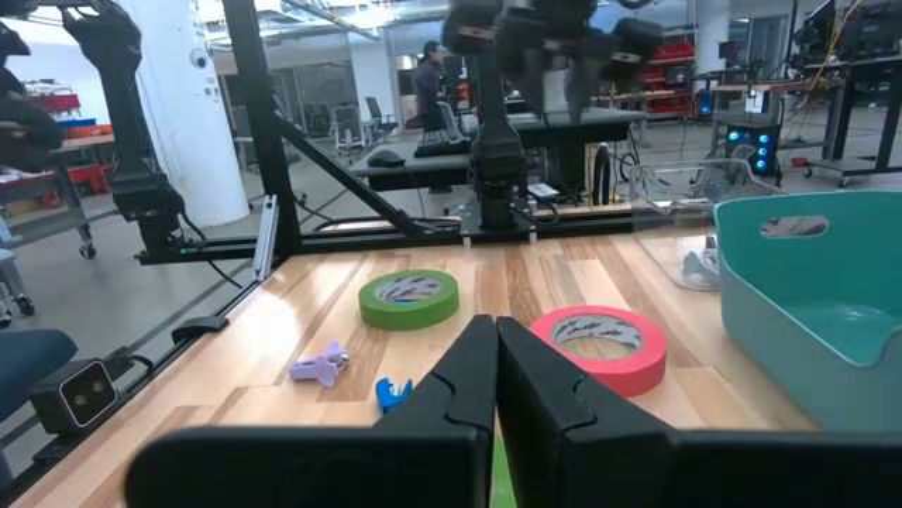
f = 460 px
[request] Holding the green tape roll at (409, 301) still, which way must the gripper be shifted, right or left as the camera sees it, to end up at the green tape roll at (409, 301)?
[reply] left
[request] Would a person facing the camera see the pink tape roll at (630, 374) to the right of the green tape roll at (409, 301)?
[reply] no
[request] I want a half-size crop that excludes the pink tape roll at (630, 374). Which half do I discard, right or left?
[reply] right
